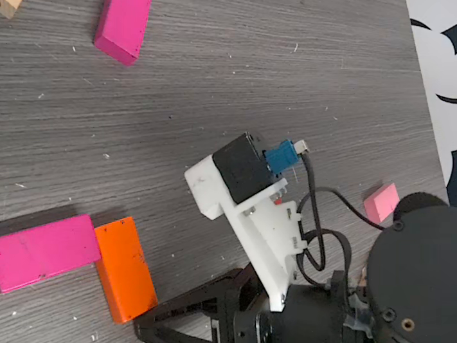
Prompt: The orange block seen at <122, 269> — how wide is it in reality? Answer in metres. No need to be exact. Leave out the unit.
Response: 0.03

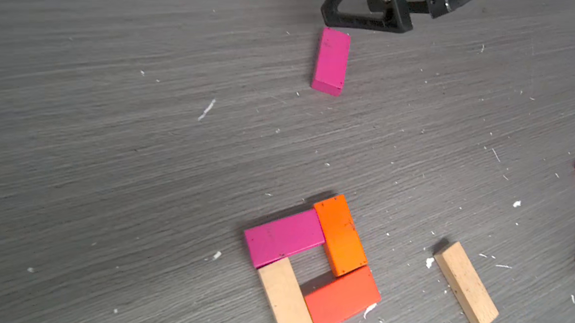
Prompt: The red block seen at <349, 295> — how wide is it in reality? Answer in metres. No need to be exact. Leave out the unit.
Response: 0.03

